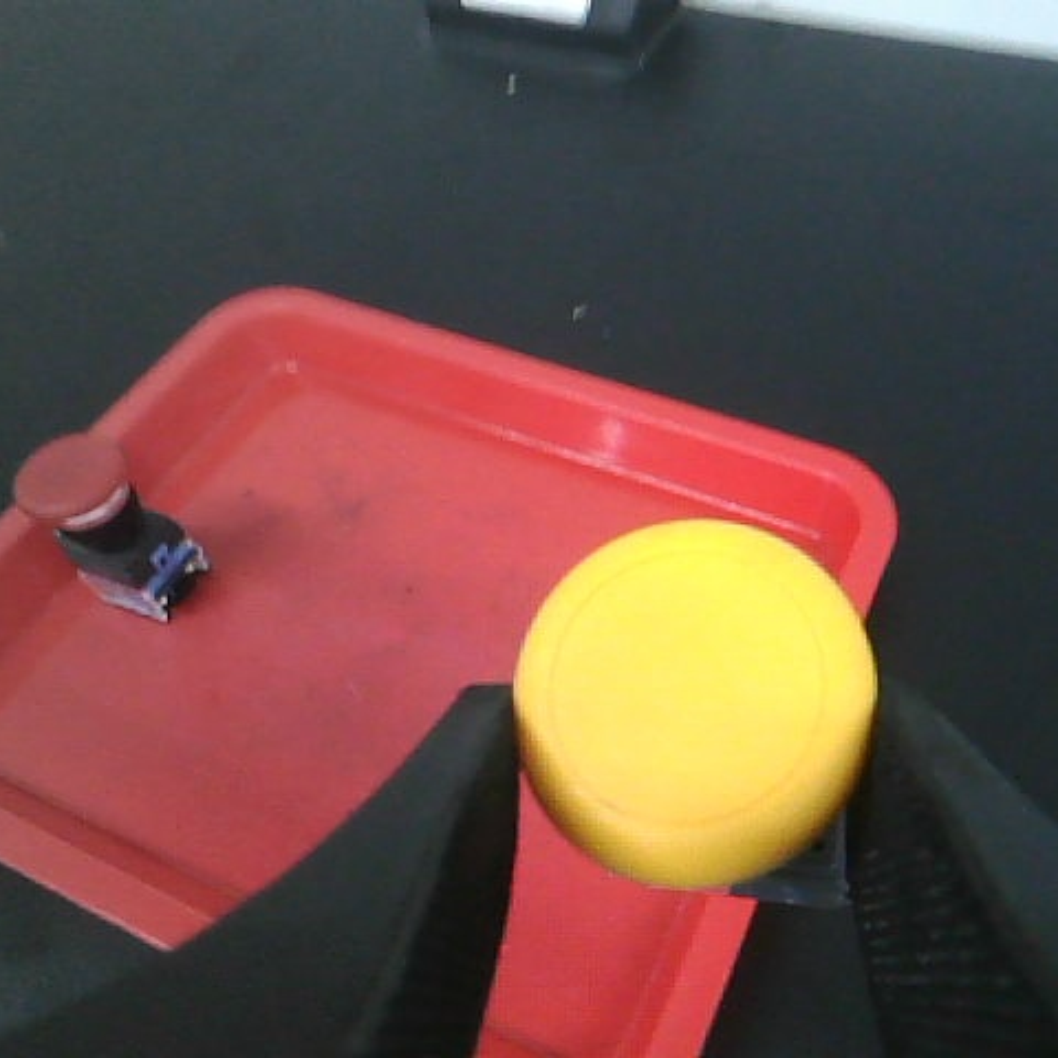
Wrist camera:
Operator: I'd like to know the width of the yellow-capped push-button switch. In centimetres, please.
Robot: 3.6 cm
Operator: So how far away from us is the yellow-capped push-button switch in this picture? In centimetres, please.
Robot: 11.2 cm
Operator: How much is the distance from the red tray at (386, 479) to the yellow-capped push-button switch at (695, 671)? In centimetres, please.
Robot: 39.6 cm
